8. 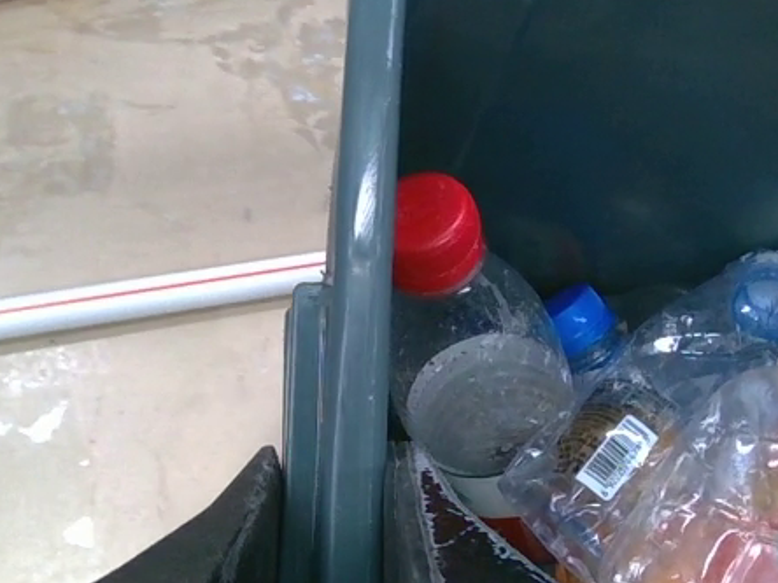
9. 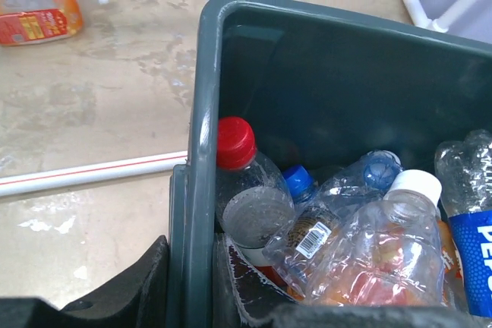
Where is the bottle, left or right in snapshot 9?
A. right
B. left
A
